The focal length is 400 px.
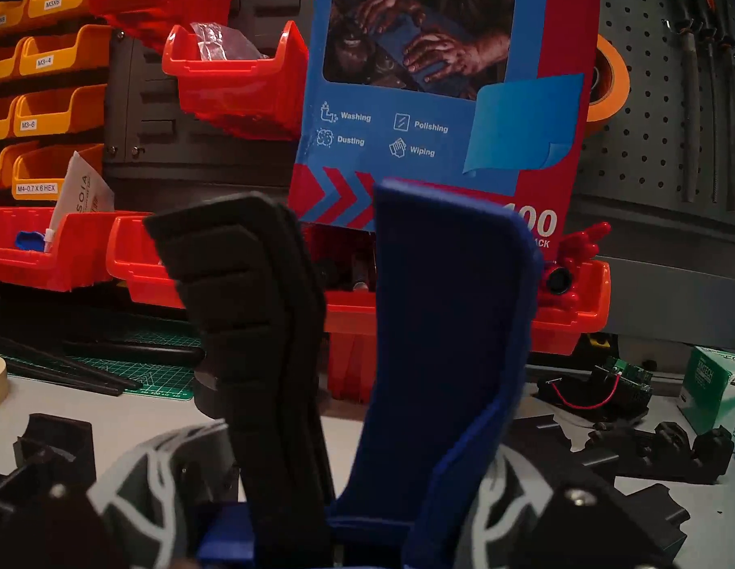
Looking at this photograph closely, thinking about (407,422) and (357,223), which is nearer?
(407,422)

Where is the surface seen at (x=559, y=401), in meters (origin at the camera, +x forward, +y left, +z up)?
(0.402, -0.199, -0.118)

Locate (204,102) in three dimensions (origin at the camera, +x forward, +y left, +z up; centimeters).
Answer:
(31.4, 13.3, 15.4)

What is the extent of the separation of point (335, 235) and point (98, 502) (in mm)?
288

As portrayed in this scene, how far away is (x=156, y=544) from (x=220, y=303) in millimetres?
45

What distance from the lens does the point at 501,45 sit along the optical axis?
9.34 inches

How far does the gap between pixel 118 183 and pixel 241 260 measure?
51.9 cm

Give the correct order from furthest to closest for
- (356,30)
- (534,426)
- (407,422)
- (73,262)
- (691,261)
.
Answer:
(691,261)
(73,262)
(534,426)
(356,30)
(407,422)

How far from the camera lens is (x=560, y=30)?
0.235 meters

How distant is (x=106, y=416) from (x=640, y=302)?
1.755ft

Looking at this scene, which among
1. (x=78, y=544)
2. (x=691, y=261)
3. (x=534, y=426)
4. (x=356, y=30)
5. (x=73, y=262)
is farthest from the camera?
(x=691, y=261)

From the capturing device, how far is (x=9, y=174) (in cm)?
39.4

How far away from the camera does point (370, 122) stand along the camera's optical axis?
24.7 centimetres

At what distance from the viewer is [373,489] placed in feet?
0.256

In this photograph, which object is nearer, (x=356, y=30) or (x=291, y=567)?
(x=291, y=567)

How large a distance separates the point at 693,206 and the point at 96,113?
2.360ft

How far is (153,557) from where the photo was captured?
0.056 m

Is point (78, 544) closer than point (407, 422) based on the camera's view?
Yes

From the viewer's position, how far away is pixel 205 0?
1.210ft

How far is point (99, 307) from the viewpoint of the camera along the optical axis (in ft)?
1.777

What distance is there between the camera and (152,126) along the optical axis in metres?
0.457

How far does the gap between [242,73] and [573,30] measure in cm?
23.1

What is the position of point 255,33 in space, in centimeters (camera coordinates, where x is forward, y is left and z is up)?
(43.9, 12.6, 29.7)
